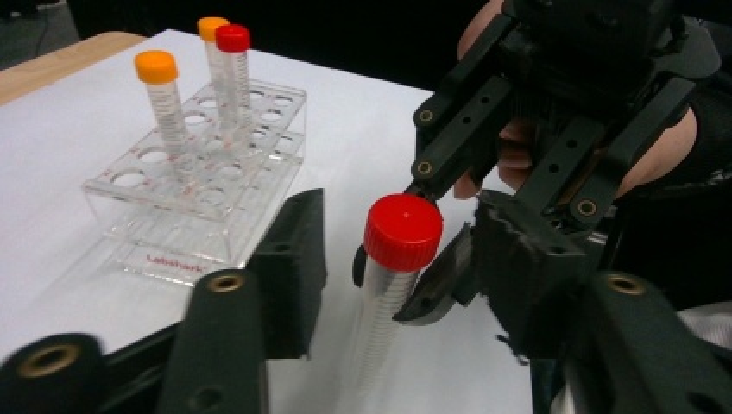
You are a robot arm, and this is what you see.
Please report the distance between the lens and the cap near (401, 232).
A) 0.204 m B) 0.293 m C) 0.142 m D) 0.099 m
D
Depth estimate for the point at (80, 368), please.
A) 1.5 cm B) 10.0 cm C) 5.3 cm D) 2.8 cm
C
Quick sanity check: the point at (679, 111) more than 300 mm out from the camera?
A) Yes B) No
B
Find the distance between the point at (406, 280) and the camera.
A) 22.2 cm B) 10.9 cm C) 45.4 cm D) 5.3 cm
B
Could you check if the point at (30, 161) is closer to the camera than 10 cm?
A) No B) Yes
A
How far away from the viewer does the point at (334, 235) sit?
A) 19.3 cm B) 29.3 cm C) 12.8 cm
B
